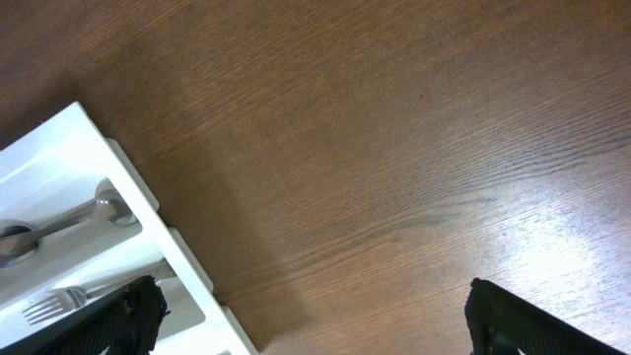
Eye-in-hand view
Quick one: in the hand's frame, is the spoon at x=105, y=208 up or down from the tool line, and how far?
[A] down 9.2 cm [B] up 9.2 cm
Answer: A
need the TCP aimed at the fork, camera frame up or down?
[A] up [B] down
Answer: B
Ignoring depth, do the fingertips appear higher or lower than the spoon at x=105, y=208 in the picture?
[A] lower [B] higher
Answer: A
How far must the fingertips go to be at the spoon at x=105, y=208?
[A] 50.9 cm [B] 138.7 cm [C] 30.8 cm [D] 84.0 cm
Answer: C
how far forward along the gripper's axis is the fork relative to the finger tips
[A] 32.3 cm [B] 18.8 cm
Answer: B
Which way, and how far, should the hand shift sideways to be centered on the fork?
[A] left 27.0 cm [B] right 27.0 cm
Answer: A
